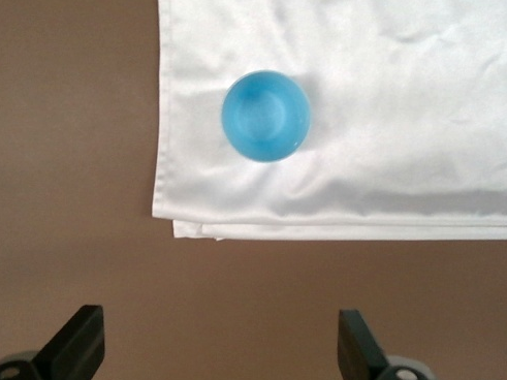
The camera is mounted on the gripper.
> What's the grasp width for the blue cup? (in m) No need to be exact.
0.07 metres
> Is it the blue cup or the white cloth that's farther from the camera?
the white cloth
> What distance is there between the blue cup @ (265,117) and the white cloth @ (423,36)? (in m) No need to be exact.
0.20 metres
